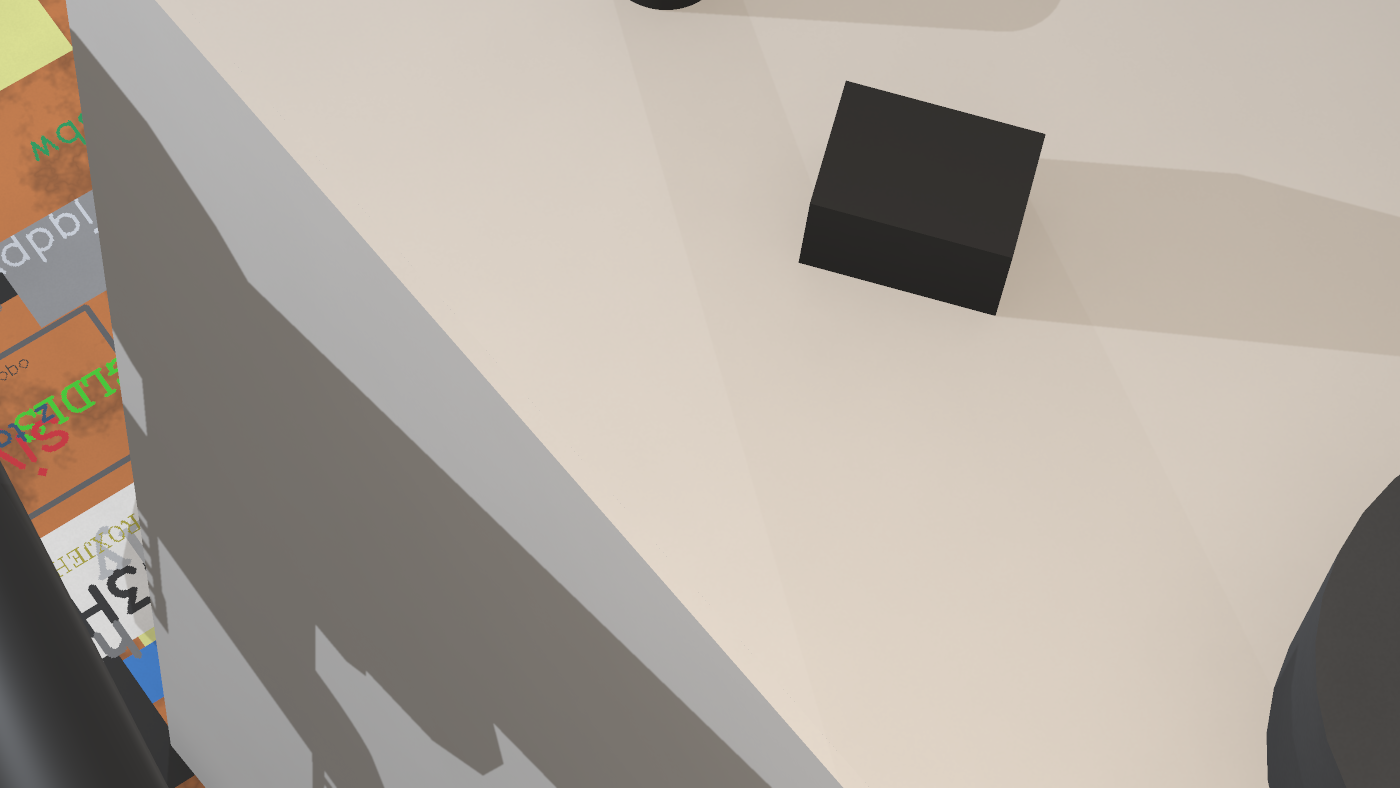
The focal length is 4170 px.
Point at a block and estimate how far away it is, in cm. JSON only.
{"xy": [920, 198], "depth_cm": 83.3}
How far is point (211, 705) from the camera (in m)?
1.265
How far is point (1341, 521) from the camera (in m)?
0.838
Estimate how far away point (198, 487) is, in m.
1.105
